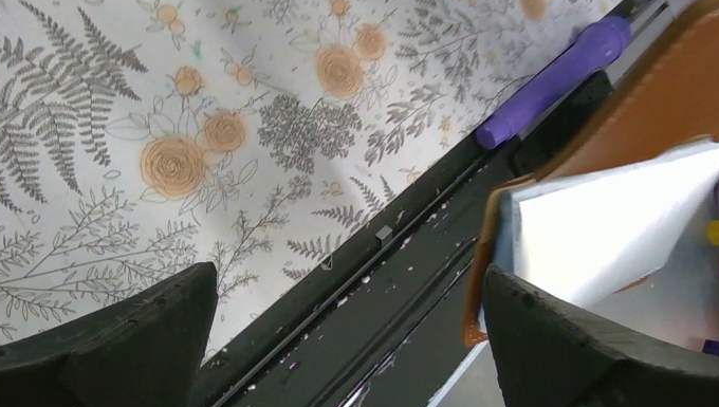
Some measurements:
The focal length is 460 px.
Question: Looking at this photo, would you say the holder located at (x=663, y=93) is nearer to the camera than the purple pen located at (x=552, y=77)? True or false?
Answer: true

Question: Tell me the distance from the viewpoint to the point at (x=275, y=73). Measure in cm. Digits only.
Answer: 32.9

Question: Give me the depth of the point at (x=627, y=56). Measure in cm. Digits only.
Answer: 57.7

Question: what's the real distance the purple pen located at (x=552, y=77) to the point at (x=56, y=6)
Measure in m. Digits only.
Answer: 0.433

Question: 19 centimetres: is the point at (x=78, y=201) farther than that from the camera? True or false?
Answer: true

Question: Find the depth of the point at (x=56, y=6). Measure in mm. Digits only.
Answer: 261

